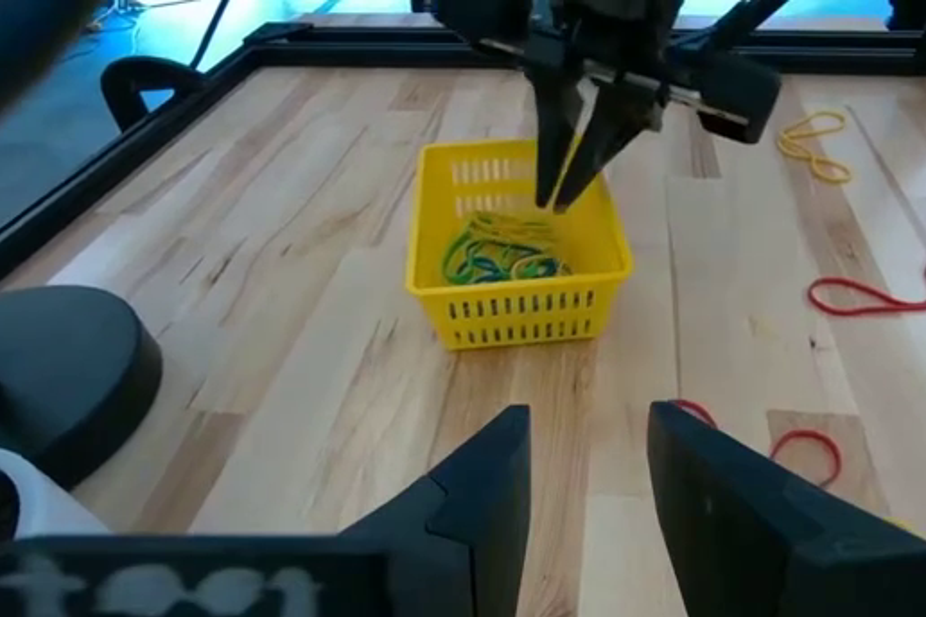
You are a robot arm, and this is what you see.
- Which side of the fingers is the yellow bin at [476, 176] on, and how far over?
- Best guess: 5.6 centimeters left.
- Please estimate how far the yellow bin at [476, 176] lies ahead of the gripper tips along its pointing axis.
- Estimated 31.3 centimeters.
